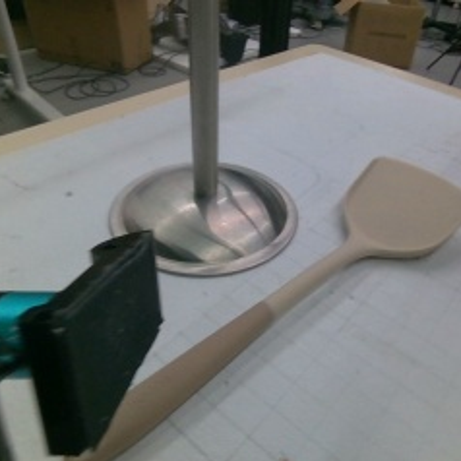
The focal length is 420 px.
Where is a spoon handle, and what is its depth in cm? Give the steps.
Pixel: (159, 394)
Edge pixels: (202, 340), (224, 367)
Apparent size = sqrt((224 - 202)**2 + (367 - 340)**2) = 35 px
True size ~ 1.9 cm
Distance from the camera = focal length * true size / apparent size = 420 * 1.9 / 35 = 22.8 cm
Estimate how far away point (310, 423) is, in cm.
21.8
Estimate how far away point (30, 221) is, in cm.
31.2
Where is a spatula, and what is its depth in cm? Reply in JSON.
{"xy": [407, 208], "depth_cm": 35.0}
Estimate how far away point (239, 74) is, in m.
0.593
